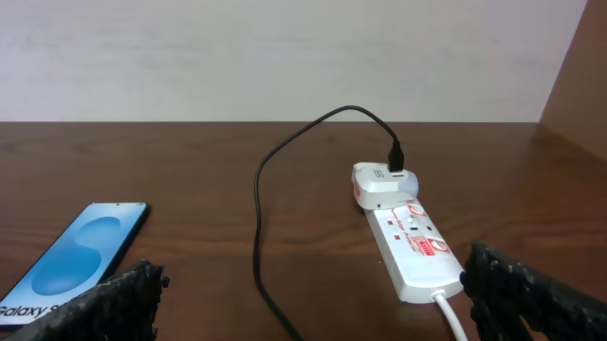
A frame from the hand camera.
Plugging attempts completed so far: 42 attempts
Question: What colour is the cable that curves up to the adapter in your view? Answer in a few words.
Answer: black

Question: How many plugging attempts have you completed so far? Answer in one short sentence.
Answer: I have completed 42 plugging attempts so far.

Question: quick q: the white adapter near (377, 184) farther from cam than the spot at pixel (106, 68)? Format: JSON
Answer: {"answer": false}

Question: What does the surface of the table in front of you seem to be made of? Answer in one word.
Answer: wood

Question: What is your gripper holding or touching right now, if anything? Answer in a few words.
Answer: nothing

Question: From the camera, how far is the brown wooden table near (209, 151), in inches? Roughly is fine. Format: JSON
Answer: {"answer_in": 20}

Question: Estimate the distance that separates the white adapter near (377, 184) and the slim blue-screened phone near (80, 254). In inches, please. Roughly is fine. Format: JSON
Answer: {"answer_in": 12}

